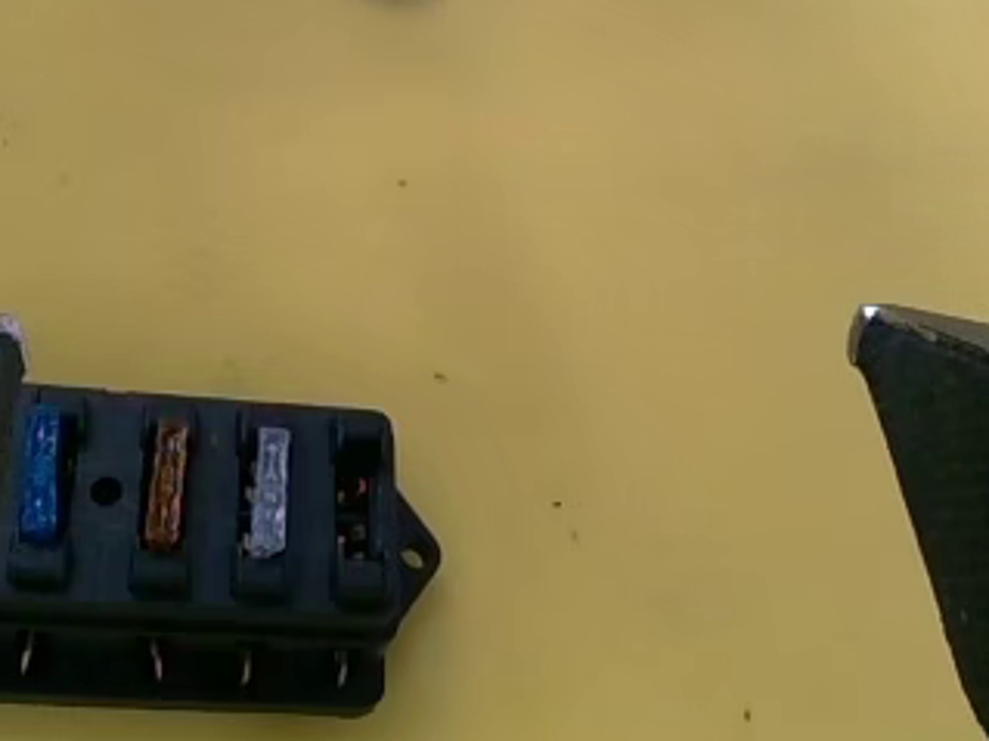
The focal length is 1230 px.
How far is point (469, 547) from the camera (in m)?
0.207
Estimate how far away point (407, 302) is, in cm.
22.8
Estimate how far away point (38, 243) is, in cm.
22.6
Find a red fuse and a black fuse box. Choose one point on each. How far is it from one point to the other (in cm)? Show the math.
Red fuse: pixel (172, 438), depth ≈ 18.3 cm
Black fuse box: pixel (153, 581), depth ≈ 17.4 cm
Offset across the image ≈ 1.9 cm
Depth offset = 18.3 - 17.4 = 0.9 cm
Distance = √(offset across the image² + depth offset²) = √(1.9² + 0.9²) = 2.1 cm
